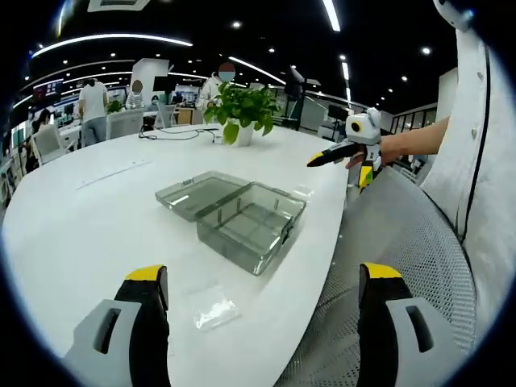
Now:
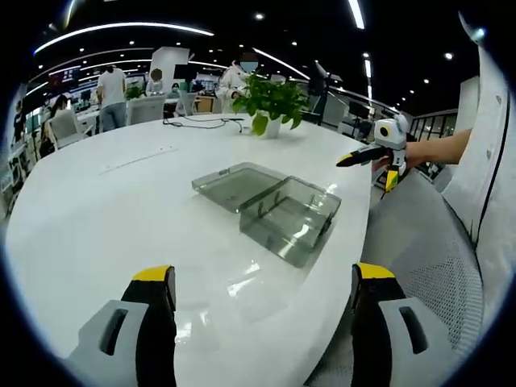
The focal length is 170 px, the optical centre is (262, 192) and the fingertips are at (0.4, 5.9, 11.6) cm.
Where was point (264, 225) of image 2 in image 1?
[224, 233]
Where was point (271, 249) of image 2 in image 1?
[228, 257]
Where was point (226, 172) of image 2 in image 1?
[190, 182]
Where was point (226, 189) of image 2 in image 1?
[188, 199]
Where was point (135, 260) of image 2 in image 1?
[105, 269]
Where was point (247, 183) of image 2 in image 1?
[209, 192]
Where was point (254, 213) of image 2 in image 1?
[213, 221]
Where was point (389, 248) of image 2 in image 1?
[367, 249]
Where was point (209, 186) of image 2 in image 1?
[172, 197]
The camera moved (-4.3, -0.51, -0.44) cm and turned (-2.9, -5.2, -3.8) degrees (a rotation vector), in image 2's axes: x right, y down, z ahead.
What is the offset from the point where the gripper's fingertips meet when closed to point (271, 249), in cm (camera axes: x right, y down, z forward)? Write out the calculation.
Match in image 1: (228, 257)
Lens distortion: small
With the camera's turn undone = (228, 257) rotated by (2.9, 5.2, 3.8) degrees = (240, 245)
Disparity in x = 240 − 271 = -31 px
Pixels from centre = 240 − 262 = -22 px
Depth = (focal length × move right − pixels from centre × move ahead) / disparity = (170 × (-4.3) − (-22) × (-0.44)) / (-31) = (-731 − 9.68) / (-31) = -740.68 / (-31) = 23.9 cm
Right of the camera ≈ 1.4 cm
Down from the camera ≈ 8.3 cm
Offset = (right, down, depth) − fingertips = (1.4, 8.3, 23.9) − (0.4, 5.9, 11.6) = (1.0, 2.4, 12.3) cm
If I closed now, would that point be between the fingertips? no
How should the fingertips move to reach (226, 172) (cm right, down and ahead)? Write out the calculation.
Match in image 1: (190, 182)
Lens distortion: too large to triangulate
Depth by eye ≈ 35.2 cm
Right of the camera ≈ -7.6 cm
Down from the camera ≈ -4.2 cm
Offset = (right, down, depth) − fingertips = (-7.6, -4.2, 35.2) − (0.4, 5.9, 11.6) = (-8.0, -10.1, 23.6) cm
If I closed now, would that point be between the fingertips? no
